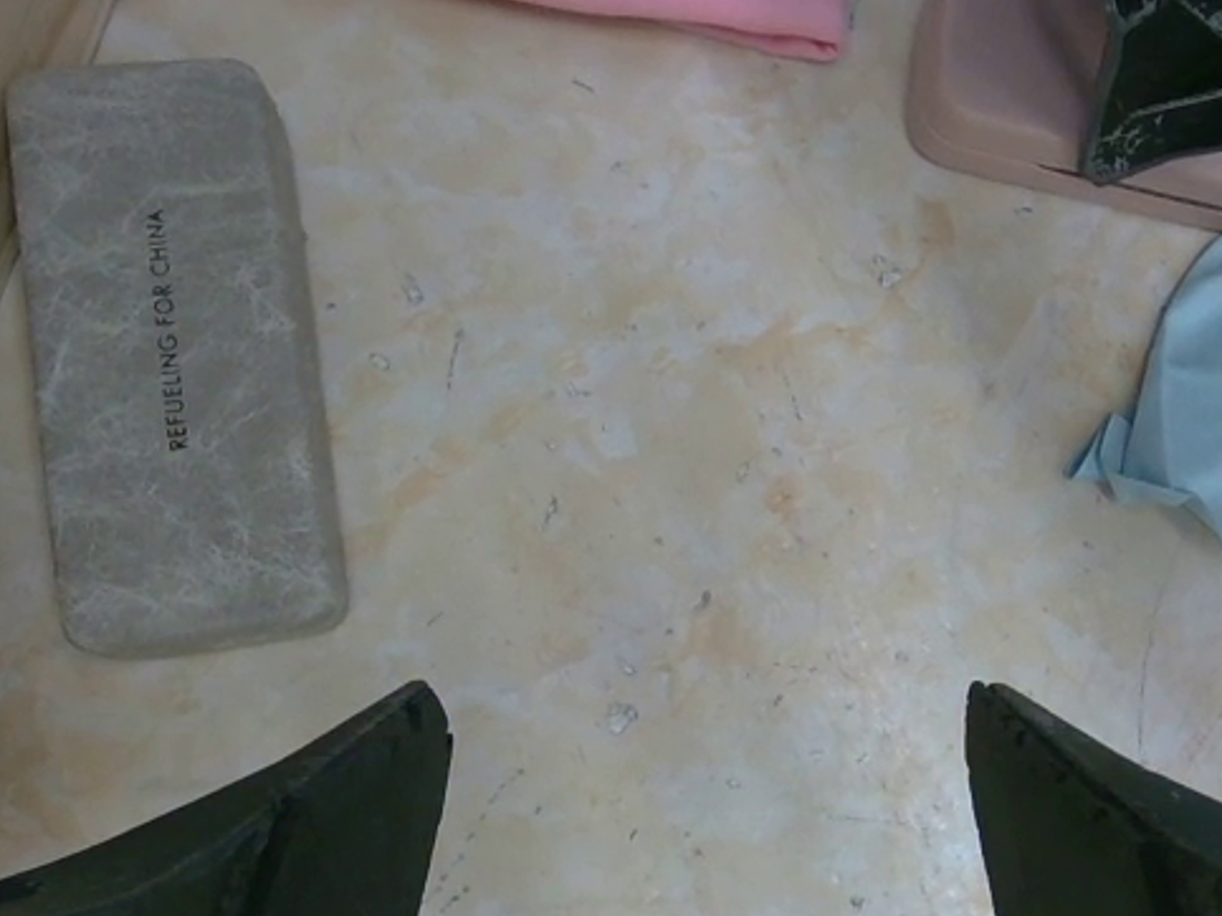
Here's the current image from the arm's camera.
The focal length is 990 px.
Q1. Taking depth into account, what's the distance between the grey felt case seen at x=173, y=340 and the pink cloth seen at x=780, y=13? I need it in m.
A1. approximately 0.214 meters

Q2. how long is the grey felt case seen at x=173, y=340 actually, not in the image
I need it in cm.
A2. approximately 16.0 centimeters

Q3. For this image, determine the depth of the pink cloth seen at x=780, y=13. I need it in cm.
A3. approximately 32.0 centimeters

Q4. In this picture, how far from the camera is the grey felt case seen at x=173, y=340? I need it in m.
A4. approximately 0.256 meters

